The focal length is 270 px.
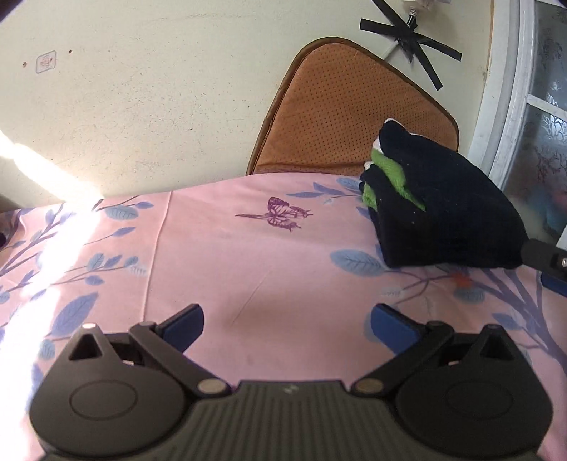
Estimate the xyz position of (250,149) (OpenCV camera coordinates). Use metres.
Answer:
(-0.045, -0.110, 0.349)

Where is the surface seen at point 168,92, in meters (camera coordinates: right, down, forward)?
(-0.140, -0.169, 0.273)

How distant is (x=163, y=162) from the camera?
320mm

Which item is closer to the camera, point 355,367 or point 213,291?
point 355,367

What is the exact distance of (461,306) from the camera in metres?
0.189

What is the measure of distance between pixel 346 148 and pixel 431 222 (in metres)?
0.226

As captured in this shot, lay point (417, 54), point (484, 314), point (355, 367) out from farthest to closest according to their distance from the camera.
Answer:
point (417, 54) > point (484, 314) > point (355, 367)

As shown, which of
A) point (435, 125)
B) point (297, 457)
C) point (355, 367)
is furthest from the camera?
point (435, 125)

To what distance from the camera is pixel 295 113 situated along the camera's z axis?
12.97 inches

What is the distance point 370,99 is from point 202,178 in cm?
26.3

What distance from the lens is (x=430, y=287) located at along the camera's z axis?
0.682ft

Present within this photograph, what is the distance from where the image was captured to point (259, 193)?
322mm

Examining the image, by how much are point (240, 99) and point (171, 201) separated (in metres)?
0.155

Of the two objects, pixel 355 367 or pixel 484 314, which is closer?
pixel 355 367

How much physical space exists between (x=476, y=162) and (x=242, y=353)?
1.980 ft

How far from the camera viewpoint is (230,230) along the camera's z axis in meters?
0.261

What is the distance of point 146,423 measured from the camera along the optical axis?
42 mm

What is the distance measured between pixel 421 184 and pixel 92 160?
37.9cm

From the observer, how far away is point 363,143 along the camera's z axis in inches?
15.01

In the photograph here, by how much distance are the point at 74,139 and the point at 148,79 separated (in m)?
0.124

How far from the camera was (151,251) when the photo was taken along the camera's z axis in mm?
231

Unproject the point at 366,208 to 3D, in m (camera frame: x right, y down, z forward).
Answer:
(0.098, -0.026, 0.304)

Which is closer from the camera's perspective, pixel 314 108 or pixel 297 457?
pixel 297 457
